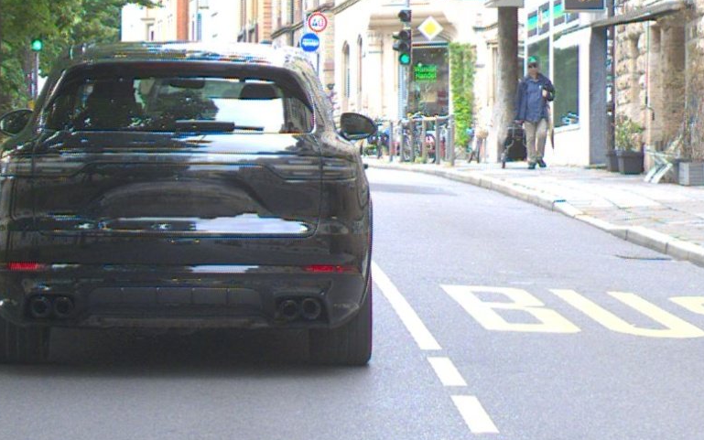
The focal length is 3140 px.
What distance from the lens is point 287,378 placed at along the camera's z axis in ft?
50.7

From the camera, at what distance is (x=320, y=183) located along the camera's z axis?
14.9 m

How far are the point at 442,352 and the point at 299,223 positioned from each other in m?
2.51

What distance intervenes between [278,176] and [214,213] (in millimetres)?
364

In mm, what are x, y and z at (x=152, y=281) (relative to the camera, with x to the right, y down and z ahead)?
(-938, 288, 14813)

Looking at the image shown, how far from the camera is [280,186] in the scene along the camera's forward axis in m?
14.9

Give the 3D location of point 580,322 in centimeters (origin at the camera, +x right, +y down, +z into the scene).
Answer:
(143, 63, 1955)

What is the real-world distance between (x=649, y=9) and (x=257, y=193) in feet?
117

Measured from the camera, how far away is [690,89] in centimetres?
4712

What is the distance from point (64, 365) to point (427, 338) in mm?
3182

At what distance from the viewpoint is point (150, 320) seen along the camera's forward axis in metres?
14.9

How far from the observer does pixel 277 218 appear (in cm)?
1477

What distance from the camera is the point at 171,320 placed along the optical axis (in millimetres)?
14921

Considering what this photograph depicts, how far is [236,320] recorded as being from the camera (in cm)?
1485

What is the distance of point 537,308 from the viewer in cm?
2075

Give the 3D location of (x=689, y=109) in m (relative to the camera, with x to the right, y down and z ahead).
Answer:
(5.10, -1.66, 47.20)
